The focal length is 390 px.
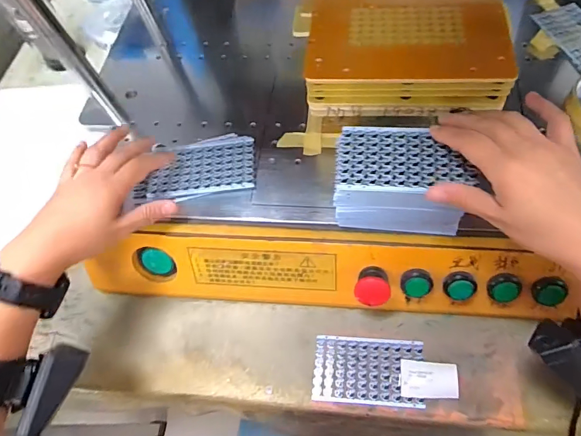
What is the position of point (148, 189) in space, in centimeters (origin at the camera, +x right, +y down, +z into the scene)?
(-15.2, -3.1, 43.8)

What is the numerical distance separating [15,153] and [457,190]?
2.285 feet

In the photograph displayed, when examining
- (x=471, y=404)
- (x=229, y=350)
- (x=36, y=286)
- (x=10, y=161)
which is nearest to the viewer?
(x=36, y=286)

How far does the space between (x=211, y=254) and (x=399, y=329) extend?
220 mm

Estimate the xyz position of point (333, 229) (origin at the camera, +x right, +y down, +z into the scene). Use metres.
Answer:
(0.045, 0.012, 0.395)

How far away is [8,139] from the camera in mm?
672

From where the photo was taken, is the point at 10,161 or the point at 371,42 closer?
the point at 371,42

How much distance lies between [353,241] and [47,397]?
11.44 inches

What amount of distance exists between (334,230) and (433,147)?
5.03 inches

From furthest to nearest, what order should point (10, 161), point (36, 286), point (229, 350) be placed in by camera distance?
point (10, 161)
point (229, 350)
point (36, 286)

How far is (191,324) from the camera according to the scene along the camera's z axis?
453 millimetres

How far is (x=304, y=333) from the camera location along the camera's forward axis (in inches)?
16.93

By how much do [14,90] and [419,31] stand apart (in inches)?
25.73

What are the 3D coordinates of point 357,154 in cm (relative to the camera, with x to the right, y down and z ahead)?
(5.8, -5.5, 33.2)

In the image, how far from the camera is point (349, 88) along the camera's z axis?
14.95 inches

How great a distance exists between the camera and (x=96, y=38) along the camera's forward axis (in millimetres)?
670

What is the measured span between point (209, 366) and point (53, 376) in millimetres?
144

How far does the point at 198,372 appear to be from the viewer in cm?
43.0

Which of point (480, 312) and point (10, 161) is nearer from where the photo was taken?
point (480, 312)

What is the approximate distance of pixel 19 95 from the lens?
69.0cm

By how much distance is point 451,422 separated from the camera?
14.66 inches

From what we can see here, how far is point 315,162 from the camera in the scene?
433 millimetres

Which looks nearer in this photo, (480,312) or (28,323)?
(28,323)
